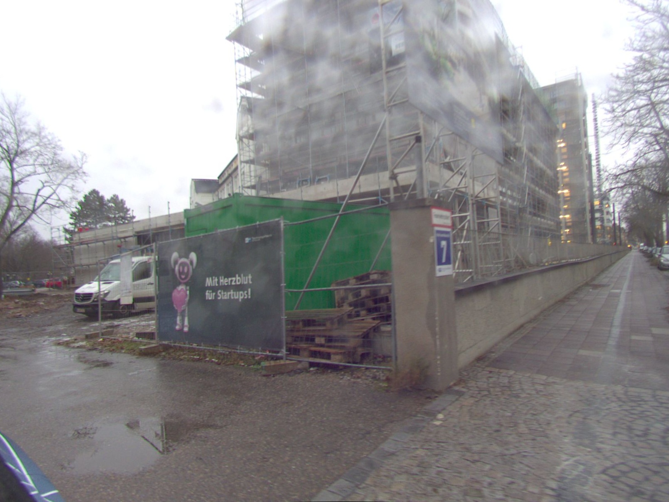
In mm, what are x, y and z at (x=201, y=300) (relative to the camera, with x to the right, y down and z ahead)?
(-2160, 786, 6864)

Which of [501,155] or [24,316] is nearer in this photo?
[501,155]

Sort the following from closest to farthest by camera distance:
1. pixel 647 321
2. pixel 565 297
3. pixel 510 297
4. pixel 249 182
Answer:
pixel 510 297
pixel 647 321
pixel 565 297
pixel 249 182

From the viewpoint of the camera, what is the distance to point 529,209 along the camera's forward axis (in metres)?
41.5

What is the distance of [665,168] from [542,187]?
107 ft

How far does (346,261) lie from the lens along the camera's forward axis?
9.78 meters

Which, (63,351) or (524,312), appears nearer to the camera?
(524,312)

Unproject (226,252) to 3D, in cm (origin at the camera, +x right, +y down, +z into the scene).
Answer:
(-163, 3, 640)

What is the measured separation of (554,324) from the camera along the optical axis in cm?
803

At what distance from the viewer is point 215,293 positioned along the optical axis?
6.60 meters

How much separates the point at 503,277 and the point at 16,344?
38.9 ft

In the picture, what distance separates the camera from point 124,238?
37.5 m

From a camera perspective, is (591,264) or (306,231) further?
(591,264)

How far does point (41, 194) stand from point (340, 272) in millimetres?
22149

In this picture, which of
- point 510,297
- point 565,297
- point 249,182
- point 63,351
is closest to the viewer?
point 510,297

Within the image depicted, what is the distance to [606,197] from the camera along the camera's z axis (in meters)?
24.2

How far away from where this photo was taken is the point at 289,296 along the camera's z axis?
18.4ft

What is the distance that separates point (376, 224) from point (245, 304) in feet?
17.0

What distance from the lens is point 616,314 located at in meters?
8.83

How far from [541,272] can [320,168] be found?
71.3ft

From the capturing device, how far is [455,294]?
4458mm

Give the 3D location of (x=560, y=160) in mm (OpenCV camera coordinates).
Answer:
(36762, -14275, 66761)

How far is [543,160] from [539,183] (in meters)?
7.13
